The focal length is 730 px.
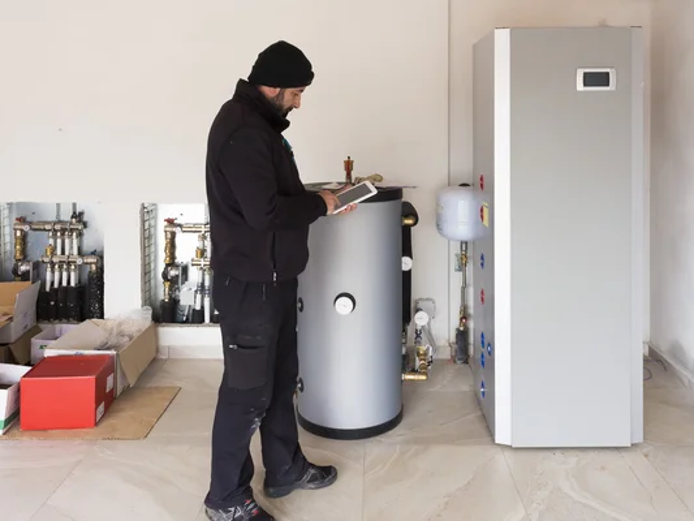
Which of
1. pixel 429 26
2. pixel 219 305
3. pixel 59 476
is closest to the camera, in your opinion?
pixel 219 305

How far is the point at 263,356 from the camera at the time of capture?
7.15 ft

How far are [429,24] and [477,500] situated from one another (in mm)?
2411

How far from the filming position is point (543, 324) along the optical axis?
2741mm

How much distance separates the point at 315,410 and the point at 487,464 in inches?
27.6

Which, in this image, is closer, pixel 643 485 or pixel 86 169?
pixel 643 485

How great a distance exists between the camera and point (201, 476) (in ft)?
8.59

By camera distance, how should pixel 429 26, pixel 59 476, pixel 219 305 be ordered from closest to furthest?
pixel 219 305 < pixel 59 476 < pixel 429 26

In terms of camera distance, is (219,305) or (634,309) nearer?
(219,305)

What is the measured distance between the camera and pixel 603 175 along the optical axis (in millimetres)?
2678

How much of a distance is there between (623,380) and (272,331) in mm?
1395

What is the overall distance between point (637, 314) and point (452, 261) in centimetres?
130

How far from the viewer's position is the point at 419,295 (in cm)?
396

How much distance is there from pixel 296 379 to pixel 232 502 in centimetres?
45

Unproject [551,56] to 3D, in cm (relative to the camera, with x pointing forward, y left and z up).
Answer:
(263, -73, 73)

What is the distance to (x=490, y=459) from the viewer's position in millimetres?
2741

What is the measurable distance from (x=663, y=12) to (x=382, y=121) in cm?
148

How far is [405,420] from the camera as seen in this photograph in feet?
10.3

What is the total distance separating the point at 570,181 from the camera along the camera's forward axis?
2.68 m

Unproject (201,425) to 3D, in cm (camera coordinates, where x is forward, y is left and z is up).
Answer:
(310, 62, -70)

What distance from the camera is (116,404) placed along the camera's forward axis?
330 centimetres

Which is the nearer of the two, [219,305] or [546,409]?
[219,305]

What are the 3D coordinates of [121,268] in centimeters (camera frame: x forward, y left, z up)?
(399, 124, -5)
